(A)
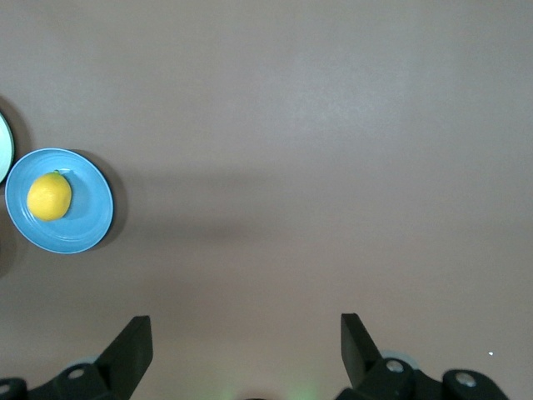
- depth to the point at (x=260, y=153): 58.0 centimetres
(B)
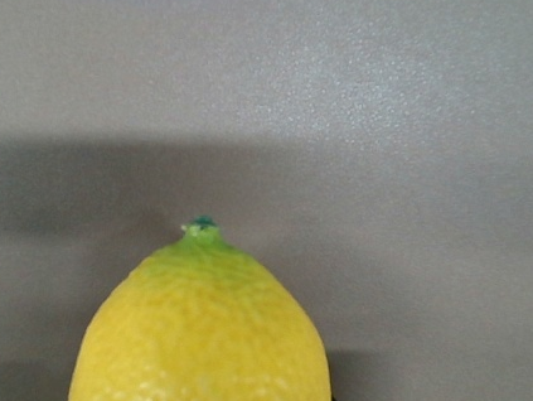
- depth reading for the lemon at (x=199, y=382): 9.1 centimetres
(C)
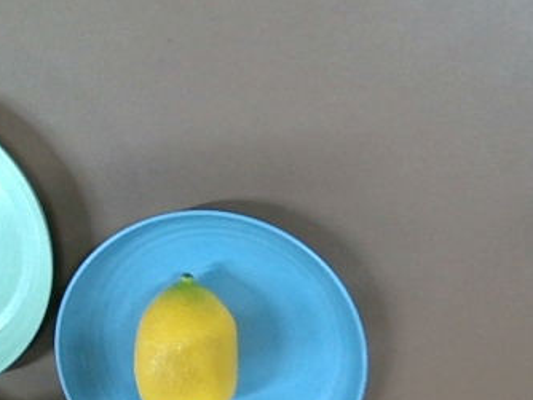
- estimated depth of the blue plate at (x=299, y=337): 39.5 centimetres
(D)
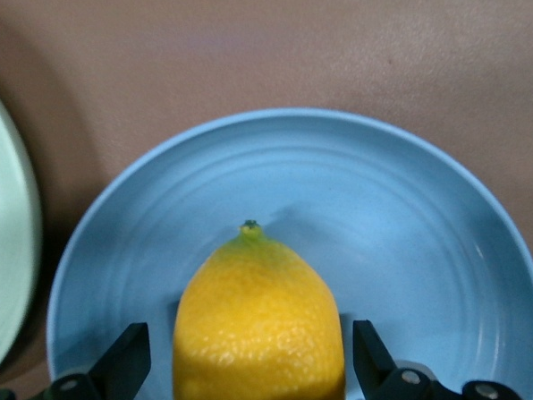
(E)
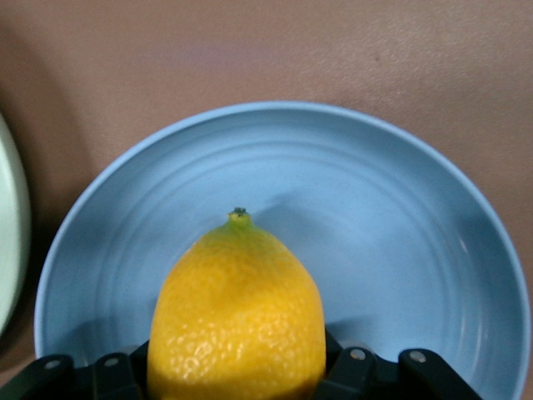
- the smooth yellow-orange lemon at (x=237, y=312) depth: 9.1 centimetres
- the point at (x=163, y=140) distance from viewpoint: 11.7 centimetres
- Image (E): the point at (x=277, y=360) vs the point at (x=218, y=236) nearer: the point at (x=277, y=360)
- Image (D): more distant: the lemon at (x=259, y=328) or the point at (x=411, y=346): the point at (x=411, y=346)
